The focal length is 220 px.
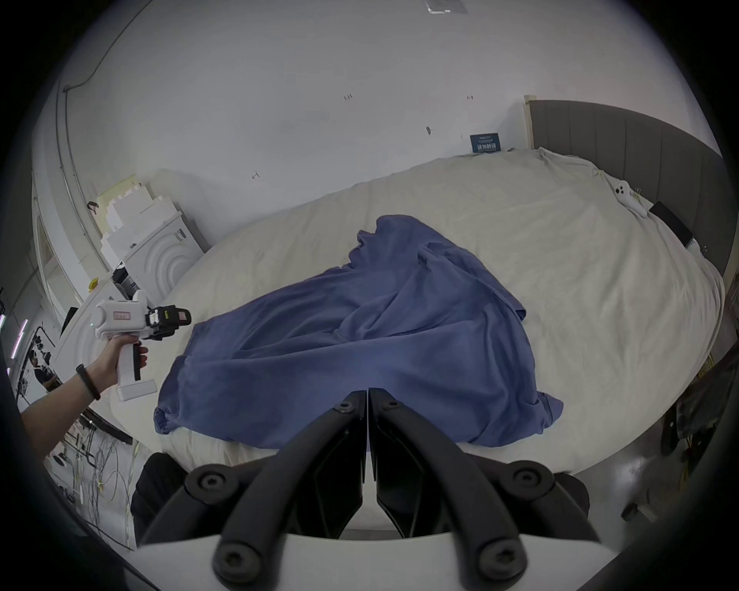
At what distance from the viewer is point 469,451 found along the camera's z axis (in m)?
0.154

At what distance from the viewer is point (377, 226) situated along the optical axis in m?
0.475

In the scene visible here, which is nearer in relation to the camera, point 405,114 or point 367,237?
point 367,237

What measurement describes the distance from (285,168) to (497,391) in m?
1.309

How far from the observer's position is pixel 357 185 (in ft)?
3.200

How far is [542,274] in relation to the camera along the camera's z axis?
0.264 m

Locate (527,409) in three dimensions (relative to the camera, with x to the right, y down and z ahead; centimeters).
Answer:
(14.1, 10.2, 14.6)

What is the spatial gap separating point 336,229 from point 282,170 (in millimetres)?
794

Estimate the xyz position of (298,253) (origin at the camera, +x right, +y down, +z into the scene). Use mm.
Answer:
(-186, -111, 546)

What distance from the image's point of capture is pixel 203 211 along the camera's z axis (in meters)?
1.156

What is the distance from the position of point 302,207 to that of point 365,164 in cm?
41.1

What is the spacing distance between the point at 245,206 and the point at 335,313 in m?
1.257

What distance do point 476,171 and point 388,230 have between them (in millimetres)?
525

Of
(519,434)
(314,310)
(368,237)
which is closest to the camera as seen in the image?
(519,434)

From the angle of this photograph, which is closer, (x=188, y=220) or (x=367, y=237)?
(x=367, y=237)

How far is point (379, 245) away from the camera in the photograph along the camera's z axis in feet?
1.366

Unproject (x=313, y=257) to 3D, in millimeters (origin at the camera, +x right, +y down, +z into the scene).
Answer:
(-133, -91, 501)

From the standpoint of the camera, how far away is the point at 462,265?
308 millimetres

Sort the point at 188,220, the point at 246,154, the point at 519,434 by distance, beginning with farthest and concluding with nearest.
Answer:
the point at 188,220 > the point at 246,154 > the point at 519,434

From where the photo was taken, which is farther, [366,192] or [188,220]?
[188,220]

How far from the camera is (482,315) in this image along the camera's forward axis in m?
0.236

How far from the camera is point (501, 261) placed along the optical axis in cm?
31.1

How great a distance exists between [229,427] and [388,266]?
1.135 feet
